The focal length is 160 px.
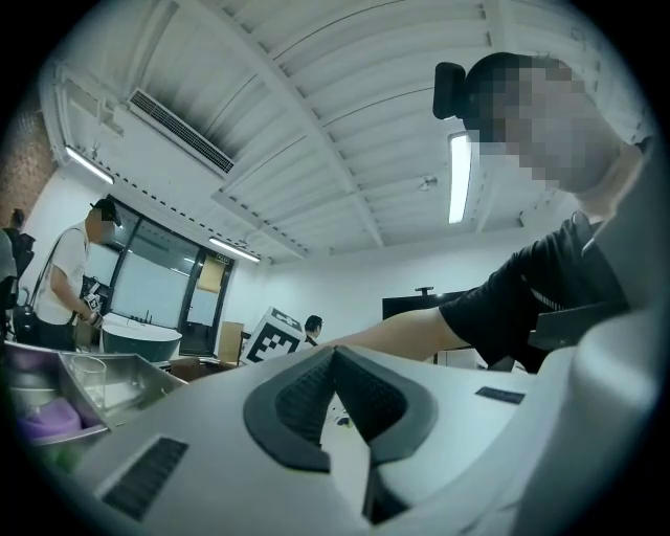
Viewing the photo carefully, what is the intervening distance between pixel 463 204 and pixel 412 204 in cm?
100.0

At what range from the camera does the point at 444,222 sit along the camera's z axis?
293.4 centimetres

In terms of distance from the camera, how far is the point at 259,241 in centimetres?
433.9

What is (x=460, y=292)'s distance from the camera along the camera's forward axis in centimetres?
206.8

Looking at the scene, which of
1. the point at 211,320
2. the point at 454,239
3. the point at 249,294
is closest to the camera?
the point at 454,239

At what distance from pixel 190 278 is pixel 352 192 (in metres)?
4.84

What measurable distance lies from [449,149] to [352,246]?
316.6 cm

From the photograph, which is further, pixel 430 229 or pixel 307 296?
pixel 307 296

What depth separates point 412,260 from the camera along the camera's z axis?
3.16 meters

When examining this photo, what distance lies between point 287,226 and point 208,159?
2275 millimetres

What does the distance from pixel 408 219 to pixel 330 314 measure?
8.992 ft

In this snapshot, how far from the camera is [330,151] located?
1.65m

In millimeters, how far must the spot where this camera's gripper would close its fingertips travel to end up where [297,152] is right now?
2450

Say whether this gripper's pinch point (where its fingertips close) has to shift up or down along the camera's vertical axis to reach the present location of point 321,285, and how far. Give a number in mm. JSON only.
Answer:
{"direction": "down", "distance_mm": 473}

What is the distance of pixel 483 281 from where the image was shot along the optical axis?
2.28 metres

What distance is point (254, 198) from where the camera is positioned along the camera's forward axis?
2.75 metres

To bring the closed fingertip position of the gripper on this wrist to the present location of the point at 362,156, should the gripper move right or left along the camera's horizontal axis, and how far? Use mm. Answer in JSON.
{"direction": "right", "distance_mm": 339}

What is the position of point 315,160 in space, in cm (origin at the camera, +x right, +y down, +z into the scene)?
(-30.8, -149.1, 200.5)

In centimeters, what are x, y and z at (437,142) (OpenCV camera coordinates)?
(127.1, -156.3, 151.7)

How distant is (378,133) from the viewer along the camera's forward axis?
5.142ft

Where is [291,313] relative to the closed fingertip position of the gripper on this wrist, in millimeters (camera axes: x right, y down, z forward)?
(-1292, 1306, 4138)

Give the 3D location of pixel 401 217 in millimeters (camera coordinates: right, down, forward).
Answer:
(1289, -968, 2984)

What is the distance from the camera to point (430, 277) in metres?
2.84

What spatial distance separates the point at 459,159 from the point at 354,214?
6.855 ft

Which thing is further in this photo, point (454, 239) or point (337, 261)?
point (337, 261)

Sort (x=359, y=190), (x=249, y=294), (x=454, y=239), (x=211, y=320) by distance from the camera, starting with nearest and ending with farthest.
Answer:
(x=359, y=190)
(x=454, y=239)
(x=211, y=320)
(x=249, y=294)
